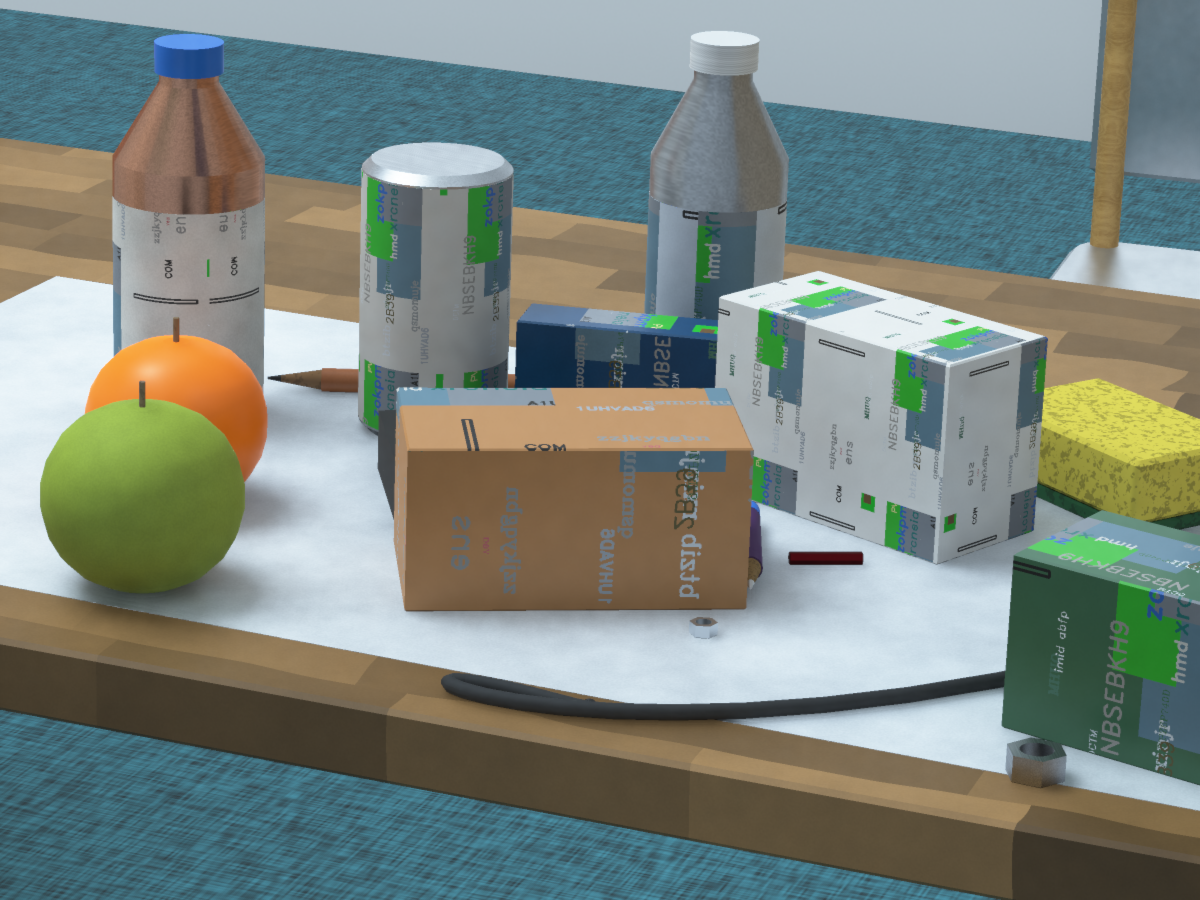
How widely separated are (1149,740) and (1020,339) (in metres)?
0.26

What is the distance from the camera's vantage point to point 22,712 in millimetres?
1488

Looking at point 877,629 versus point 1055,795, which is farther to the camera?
point 877,629

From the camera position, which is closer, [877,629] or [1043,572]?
[1043,572]

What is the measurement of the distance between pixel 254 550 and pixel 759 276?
277mm

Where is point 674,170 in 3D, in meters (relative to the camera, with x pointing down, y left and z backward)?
(-0.122, -0.032, -1.707)

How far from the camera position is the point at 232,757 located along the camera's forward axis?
12.251 ft

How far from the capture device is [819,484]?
163.0cm

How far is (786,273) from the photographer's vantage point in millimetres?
1997

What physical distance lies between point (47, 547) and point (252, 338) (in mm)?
181

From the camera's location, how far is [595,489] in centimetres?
151.4

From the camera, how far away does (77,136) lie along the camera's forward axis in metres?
5.99

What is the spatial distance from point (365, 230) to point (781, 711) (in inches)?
14.56

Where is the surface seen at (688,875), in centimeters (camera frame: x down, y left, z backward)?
(38.2, -7.9, -351.5)

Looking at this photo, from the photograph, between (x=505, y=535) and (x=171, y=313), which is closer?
(x=505, y=535)

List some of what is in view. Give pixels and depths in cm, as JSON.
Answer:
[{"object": "nut", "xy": [703, 627], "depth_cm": 150.5}]

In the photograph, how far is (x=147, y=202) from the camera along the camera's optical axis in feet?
5.53

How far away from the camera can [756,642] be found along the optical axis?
150.4cm
